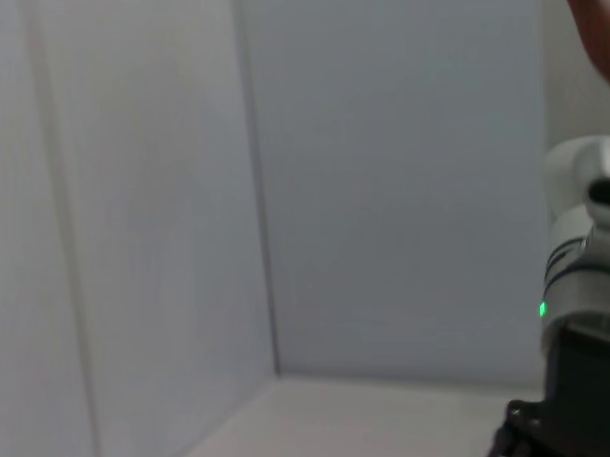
the surface at (449,450) camera range: 71 cm
the surface at (6,238) / the surface at (439,351) distance: 58 cm
the surface at (6,238)-to-surface at (517,71) depth gap: 21 cm
depth reading for the surface at (439,351): 88 cm
